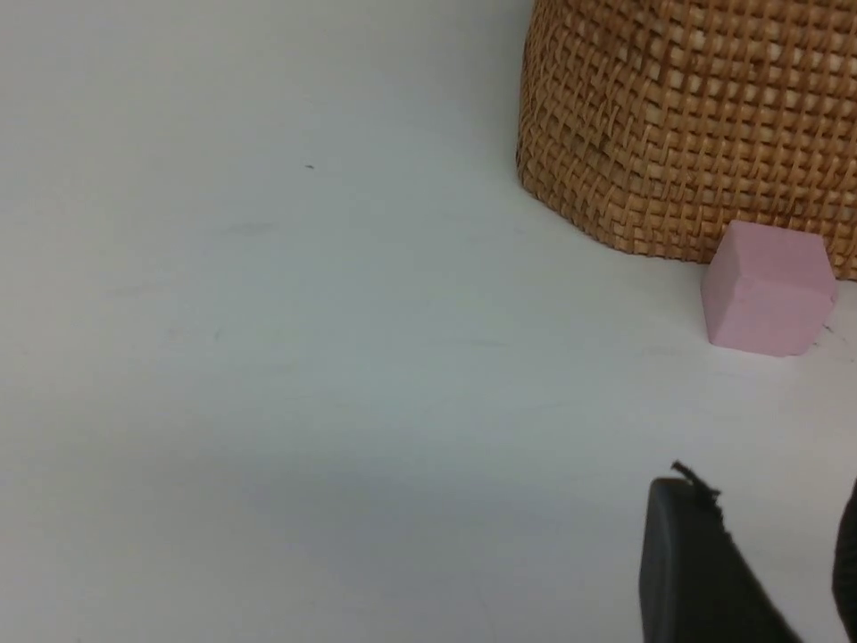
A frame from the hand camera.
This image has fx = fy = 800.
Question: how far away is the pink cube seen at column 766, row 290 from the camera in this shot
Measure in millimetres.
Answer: about 286 millimetres

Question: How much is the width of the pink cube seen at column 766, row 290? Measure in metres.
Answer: about 0.051 metres

